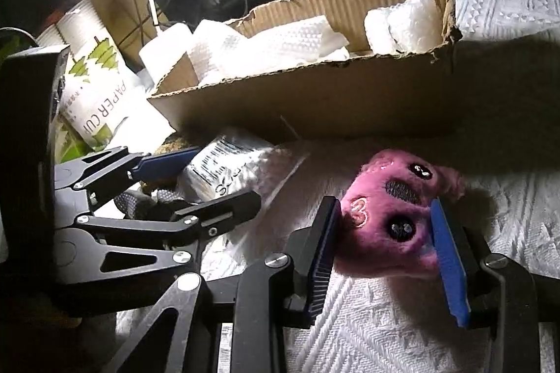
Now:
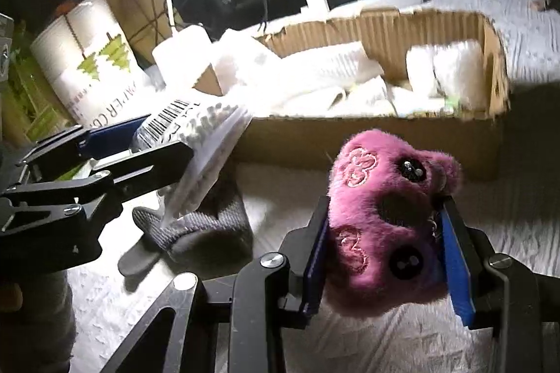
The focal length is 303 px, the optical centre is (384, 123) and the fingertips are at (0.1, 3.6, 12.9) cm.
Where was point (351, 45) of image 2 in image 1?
[315, 19]
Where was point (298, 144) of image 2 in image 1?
[255, 108]
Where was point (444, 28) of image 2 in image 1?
out of view
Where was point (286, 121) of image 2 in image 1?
[236, 83]
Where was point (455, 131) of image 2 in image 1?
[395, 70]
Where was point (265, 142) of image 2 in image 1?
[225, 112]
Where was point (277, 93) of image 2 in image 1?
[244, 71]
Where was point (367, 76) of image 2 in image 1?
[331, 48]
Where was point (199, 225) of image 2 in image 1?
[170, 200]
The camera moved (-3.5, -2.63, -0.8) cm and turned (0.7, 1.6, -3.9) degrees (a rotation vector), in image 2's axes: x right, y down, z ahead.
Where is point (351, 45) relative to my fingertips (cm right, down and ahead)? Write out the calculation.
Same point in image 1: (315, 19)
Lens distortion: too large to triangulate
Depth ≈ 26.8 cm
Right of the camera = (x − centre x) × depth ÷ focal length = (351 − 384) × 26.8 ÷ 303 = -2.9 cm
Down from the camera = (y − centre y) × depth ÷ focal length = (45 − 123) × 26.8 ÷ 303 = -6.9 cm
Offset = (right, down, depth) − fingertips = (-2.9, -6.9, 26.8) − (0.1, 3.6, 12.9) = (-3.0, -10.5, 13.9) cm
Is that point where the fingertips would close? no
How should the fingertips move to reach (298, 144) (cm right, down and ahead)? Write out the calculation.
Same point in image 1: (255, 108)
Lens distortion: too large to triangulate
Depth ≈ 20.1 cm
Right of the camera ≈ -5.9 cm
Down from the camera ≈ 1.4 cm
Offset = (right, down, depth) − fingertips = (-5.9, 1.4, 20.1) − (0.1, 3.6, 12.9) = (-6.0, -2.2, 7.2) cm
Is that point where the fingertips would close? no
